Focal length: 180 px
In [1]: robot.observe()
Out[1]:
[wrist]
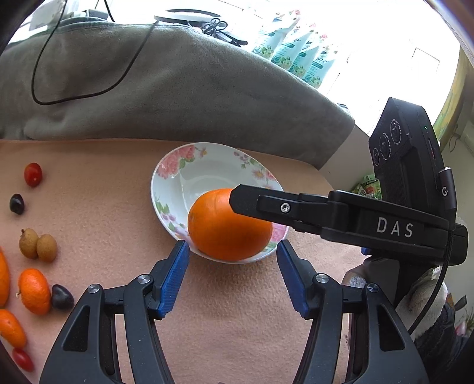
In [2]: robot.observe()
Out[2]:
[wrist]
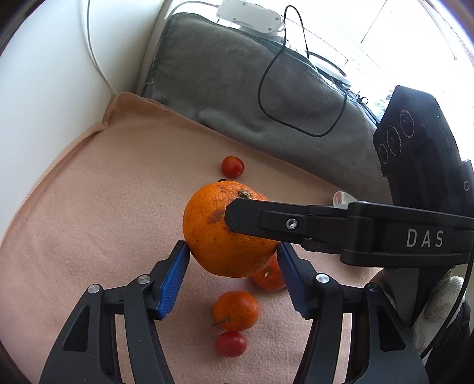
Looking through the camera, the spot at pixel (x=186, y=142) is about 27 centimeters away.
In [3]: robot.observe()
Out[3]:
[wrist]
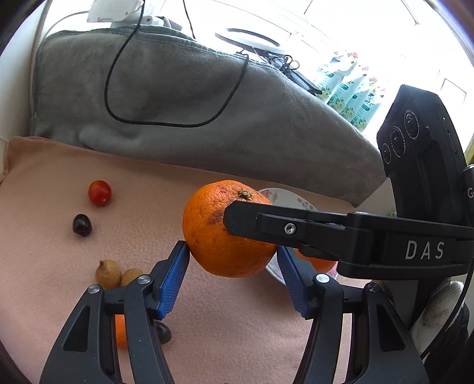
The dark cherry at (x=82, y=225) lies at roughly 14 centimeters from the camera.
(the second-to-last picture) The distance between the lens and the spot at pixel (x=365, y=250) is 4 centimeters.
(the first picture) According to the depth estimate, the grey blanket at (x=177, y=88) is 20 centimeters from the camera.
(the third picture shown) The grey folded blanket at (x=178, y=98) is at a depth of 20 centimeters.
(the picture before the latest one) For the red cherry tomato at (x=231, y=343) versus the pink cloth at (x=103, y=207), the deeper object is the pink cloth.
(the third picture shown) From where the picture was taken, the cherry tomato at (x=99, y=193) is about 17 centimeters away.
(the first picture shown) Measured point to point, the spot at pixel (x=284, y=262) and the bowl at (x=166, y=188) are 15 centimeters apart.
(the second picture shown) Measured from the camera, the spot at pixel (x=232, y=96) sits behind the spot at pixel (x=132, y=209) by 10 centimeters.
